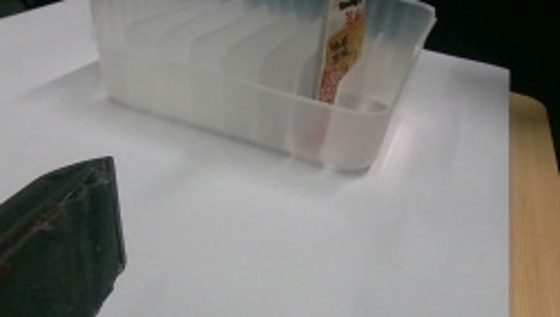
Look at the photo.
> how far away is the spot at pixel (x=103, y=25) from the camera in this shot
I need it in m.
0.363 metres
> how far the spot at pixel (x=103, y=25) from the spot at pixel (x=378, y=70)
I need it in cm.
21.9 centimetres
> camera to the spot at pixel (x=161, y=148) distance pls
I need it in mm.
332 millimetres
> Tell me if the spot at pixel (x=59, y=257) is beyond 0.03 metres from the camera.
Yes
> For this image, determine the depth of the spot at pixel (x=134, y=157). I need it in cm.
32.0 centimetres
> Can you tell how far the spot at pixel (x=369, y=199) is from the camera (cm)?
30.6 centimetres
